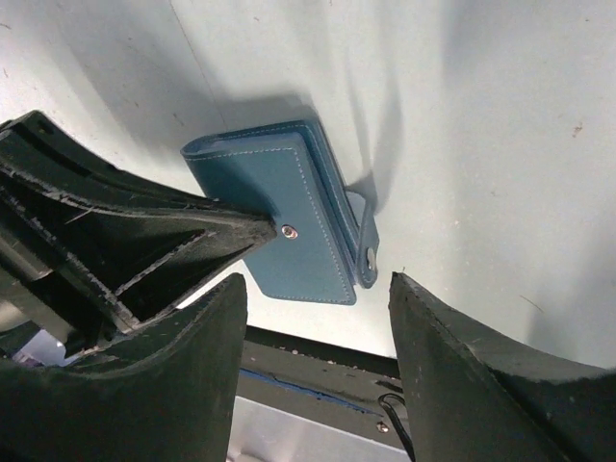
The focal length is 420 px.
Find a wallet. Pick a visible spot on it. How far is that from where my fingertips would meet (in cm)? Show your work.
Where the fingertips would meet: pixel (317, 280), depth ≈ 14.9 cm
Wallet: pixel (266, 168), depth ≈ 19.2 cm
Ahead = object depth - fingertip depth = 19.2 - 14.9 = 4.3 cm
Right of the fingertips ≈ -2.4 cm
Down from the fingertips ≈ -4.7 cm
Total distance = sqrt(ahead^2 + right^2 + down^2) = sqrt(4.3^2 + (-2.4)^2 + (-4.7)^2) = 6.8 cm
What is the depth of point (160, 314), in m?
0.20
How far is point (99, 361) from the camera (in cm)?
7.1
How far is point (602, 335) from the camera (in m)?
0.20
